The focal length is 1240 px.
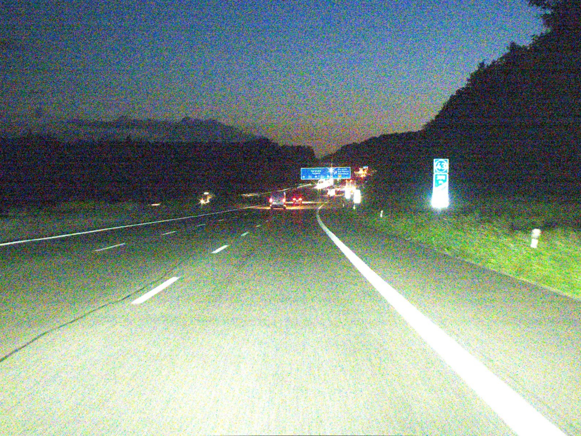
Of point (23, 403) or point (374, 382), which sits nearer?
point (23, 403)

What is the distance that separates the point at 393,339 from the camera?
14066 mm

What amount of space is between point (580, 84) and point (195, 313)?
6013cm

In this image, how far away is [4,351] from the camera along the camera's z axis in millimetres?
12652

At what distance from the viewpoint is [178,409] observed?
927 cm

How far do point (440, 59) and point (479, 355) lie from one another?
45.6m

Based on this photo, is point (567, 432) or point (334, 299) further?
point (334, 299)

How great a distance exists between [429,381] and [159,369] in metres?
2.50

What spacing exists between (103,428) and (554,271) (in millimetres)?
16029

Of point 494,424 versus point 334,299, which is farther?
point 334,299

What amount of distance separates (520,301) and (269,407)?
11.0 m

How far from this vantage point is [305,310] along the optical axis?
699 inches

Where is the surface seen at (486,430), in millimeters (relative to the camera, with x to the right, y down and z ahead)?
(1345, 1451, 8557)

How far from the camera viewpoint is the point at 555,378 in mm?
11119

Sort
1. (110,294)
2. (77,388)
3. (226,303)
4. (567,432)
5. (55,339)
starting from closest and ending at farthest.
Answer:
(567,432) < (77,388) < (55,339) < (226,303) < (110,294)

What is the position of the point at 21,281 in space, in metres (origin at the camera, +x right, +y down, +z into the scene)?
(-5.04, 1.19, 23.34)

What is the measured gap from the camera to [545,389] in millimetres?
10374

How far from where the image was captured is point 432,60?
187 feet

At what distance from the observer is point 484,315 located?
1723cm

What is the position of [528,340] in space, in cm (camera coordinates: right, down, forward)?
(270, 138, 1407)

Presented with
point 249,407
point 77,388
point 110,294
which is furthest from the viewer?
point 110,294

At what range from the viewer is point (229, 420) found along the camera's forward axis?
8783 millimetres

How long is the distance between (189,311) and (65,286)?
219 inches
